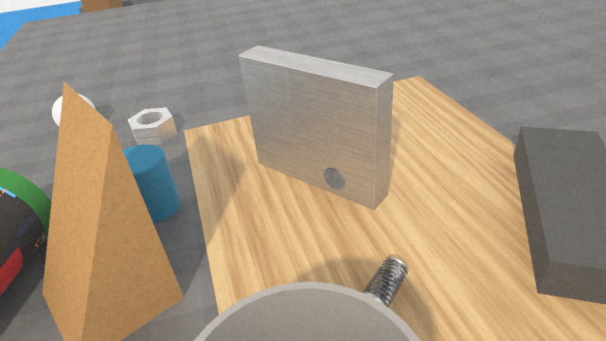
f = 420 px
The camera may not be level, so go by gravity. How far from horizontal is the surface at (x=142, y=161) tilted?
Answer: 0 deg
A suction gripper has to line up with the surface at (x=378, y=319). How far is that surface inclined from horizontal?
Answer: 90 deg
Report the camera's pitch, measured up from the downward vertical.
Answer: 53 deg
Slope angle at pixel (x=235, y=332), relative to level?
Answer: 90 deg
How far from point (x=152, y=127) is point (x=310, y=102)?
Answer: 179 mm
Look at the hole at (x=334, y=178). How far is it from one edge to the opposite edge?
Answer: 20 mm
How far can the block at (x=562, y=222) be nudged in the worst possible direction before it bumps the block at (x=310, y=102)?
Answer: 92 mm
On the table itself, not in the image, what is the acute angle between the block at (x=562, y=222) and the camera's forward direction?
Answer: 20 deg
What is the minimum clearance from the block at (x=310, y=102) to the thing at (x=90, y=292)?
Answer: 115 mm
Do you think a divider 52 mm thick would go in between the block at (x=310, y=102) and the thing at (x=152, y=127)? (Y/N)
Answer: Y
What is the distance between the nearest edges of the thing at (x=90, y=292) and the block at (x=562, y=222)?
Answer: 208 mm
